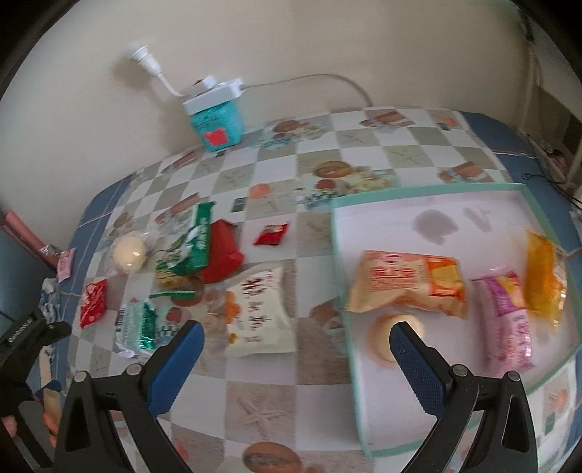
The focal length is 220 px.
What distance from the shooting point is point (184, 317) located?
0.730 ft

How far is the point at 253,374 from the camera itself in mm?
179

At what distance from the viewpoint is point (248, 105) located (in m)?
0.377

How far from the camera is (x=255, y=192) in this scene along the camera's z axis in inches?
11.67

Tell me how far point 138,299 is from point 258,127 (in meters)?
0.388

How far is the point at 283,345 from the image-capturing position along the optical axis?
174 mm

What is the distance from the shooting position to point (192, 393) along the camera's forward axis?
17.6cm

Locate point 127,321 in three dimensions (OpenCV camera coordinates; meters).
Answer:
(-0.200, 0.078, 0.205)

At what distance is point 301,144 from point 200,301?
280 millimetres

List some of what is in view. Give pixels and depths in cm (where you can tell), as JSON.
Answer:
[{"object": "yellow packet", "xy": [544, 277]}, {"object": "pink packet", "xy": [506, 317]}, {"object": "orange snack bag", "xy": [407, 284], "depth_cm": 14.9}, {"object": "round pastry", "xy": [382, 338], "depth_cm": 16.4}, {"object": "shallow teal-rimmed tray", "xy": [429, 189], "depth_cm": 20.7}]

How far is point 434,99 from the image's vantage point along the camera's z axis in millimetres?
328

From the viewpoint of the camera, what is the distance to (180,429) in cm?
15.6

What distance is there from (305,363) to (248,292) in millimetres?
81

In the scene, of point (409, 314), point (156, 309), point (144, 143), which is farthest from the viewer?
point (144, 143)

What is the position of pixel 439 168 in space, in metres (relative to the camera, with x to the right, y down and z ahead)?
(0.204, -0.124, 0.250)

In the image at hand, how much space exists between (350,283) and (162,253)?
256 millimetres

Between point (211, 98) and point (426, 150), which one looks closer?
point (426, 150)

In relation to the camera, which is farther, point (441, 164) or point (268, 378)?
point (441, 164)
